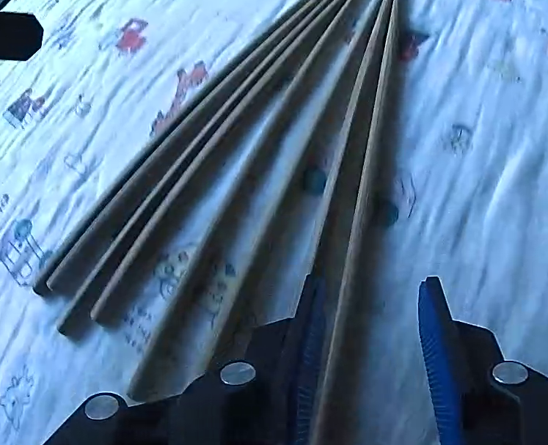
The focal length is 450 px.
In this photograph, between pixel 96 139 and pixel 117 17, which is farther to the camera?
pixel 117 17

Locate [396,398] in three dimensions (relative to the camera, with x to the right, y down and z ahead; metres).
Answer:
(0.037, 0.058, 0.135)

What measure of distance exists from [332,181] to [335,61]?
0.238ft

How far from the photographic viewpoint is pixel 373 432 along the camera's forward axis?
132mm

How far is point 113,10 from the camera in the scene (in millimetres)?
305

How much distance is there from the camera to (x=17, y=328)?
0.627 feet

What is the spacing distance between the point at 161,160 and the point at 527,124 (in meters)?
0.17

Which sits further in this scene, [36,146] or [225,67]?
[36,146]

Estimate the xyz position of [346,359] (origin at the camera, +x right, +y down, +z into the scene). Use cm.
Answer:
(2.3, 4.6, 14.6)

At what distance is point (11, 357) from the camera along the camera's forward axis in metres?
0.18

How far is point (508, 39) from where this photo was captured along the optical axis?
0.628 ft

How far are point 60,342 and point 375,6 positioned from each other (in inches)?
9.03

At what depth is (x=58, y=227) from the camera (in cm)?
21.3

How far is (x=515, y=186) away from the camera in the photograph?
156 mm

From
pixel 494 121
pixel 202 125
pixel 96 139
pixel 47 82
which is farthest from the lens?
pixel 47 82

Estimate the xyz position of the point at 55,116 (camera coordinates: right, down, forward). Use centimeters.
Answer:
(-14.1, -6.1, 25.8)

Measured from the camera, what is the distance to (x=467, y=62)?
19.1 cm

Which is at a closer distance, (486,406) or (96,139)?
(486,406)

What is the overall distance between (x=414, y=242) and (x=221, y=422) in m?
0.11

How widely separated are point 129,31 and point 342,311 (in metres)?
0.24

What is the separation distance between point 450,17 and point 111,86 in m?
0.20

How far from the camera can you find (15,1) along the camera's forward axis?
0.39m

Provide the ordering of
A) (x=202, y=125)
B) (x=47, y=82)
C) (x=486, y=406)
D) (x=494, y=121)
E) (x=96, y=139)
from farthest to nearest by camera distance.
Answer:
1. (x=47, y=82)
2. (x=96, y=139)
3. (x=202, y=125)
4. (x=494, y=121)
5. (x=486, y=406)
